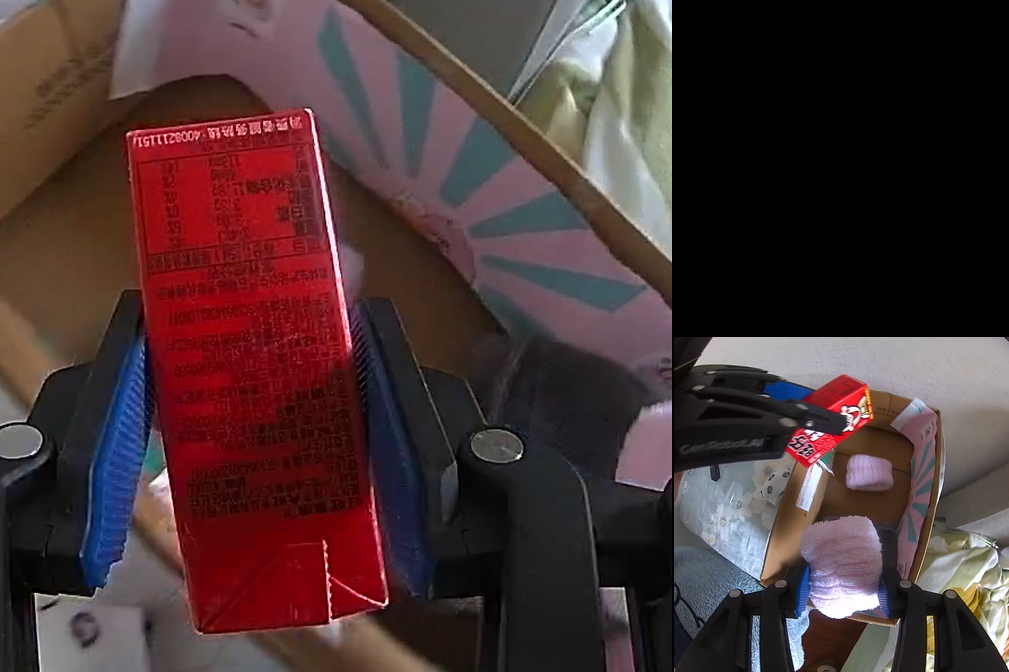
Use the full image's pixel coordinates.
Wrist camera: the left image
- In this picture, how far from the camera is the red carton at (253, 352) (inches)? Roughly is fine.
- approx. 4 in
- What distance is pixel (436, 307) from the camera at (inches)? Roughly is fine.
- approx. 12 in
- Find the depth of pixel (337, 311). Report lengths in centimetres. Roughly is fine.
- approx. 11 cm
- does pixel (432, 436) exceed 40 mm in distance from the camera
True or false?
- true
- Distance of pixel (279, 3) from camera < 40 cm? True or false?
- true
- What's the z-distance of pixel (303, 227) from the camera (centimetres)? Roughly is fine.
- approx. 11 cm
